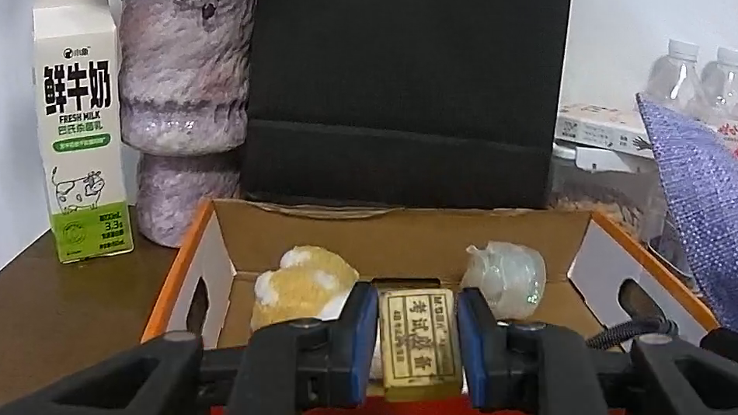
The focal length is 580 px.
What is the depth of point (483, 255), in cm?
43.4
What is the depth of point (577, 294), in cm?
49.0
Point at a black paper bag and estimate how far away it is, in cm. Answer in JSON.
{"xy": [406, 57], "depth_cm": 46.3}
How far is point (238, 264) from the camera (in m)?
0.458
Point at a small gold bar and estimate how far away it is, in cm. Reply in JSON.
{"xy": [419, 345], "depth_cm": 12.5}
